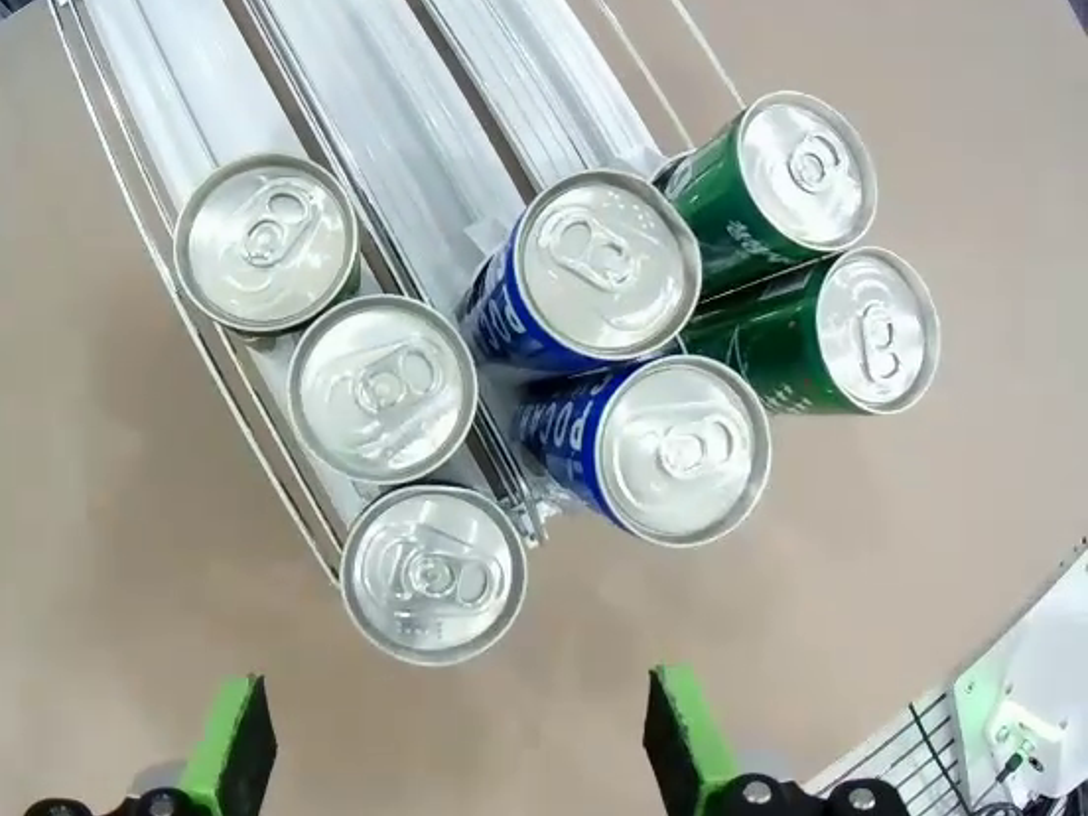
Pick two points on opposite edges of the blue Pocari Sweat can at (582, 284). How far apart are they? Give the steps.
Actual span ≈ 4.9 cm
Edges: (513, 232), (664, 346)
Span in the image = √((664 − 513)² + (346 − 232)²) = 189 px
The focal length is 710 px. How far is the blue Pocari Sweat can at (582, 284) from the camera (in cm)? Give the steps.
Depth = focal length × actual span / span in the image = 710 × 4.9 / 189 = 18.4 cm
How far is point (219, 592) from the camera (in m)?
0.309
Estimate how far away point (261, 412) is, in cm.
30.2
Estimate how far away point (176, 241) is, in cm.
17.7
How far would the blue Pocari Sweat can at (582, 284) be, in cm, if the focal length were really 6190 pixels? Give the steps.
Depth = focal length × actual span / span in the image = 6190 × 4.9 / 189 = 160.5 cm
